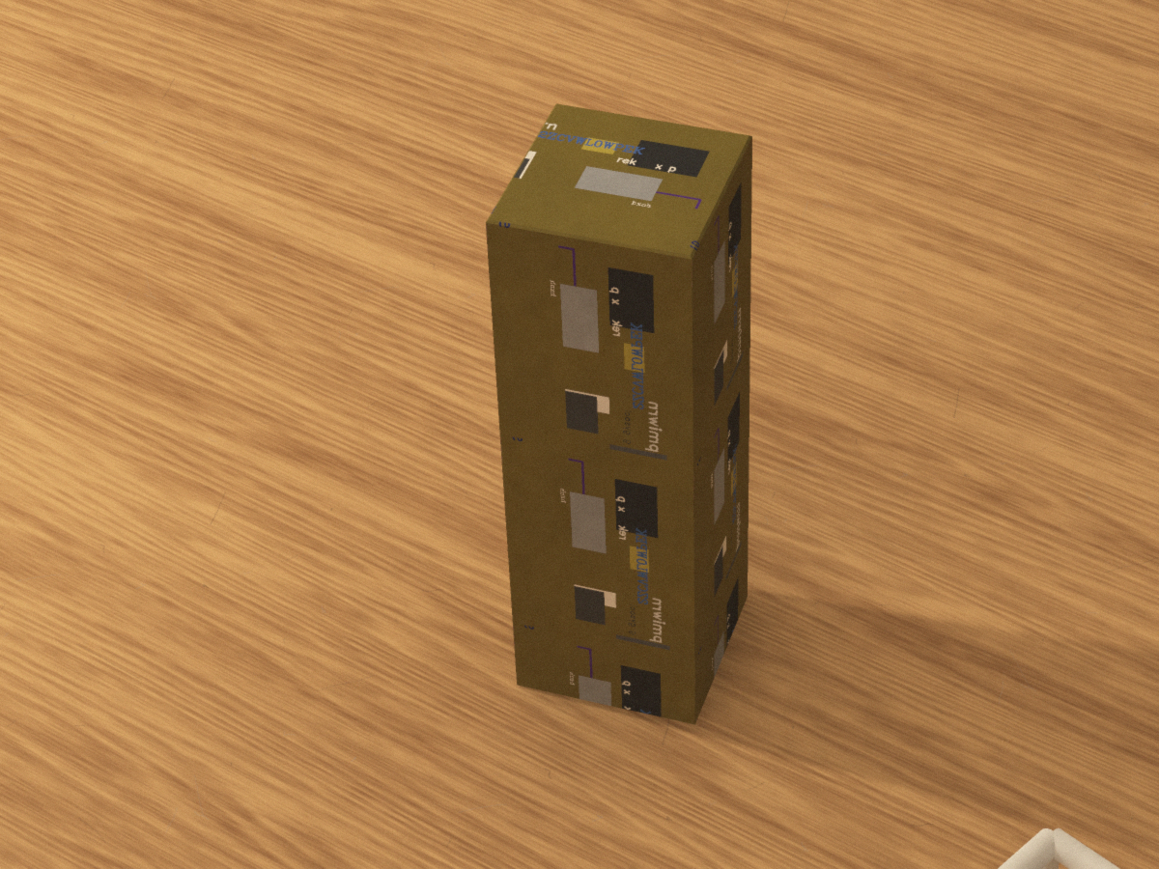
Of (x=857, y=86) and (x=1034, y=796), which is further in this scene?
(x=857, y=86)

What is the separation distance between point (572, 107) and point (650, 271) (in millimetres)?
82

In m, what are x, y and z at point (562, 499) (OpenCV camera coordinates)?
(-0.006, 0.022, 0.932)

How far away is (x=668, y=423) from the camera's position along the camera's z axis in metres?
0.894

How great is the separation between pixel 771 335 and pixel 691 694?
0.222 m

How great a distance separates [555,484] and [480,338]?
23.3 cm

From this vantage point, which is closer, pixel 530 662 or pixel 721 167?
pixel 721 167

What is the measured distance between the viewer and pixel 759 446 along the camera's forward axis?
1.096 meters

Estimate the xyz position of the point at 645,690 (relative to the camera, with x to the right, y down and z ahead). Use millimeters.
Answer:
(23, 91, 981)

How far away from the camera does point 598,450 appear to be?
91.2 centimetres

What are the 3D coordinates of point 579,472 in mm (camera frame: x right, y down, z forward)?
(0, 13, 922)

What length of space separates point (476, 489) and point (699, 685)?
14.9cm

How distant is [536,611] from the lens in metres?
0.972

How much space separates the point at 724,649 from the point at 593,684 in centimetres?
5.4

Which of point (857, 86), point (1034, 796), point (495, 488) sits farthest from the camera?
point (857, 86)

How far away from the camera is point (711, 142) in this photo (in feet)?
2.925

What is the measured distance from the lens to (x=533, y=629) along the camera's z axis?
3.211ft

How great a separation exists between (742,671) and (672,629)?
58 mm

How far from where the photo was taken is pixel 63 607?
1040 mm

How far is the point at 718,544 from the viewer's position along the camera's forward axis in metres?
0.963

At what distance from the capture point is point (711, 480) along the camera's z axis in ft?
3.061

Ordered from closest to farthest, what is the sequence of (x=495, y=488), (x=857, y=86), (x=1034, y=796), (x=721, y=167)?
(x=721, y=167) → (x=1034, y=796) → (x=495, y=488) → (x=857, y=86)

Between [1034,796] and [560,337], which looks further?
[1034,796]
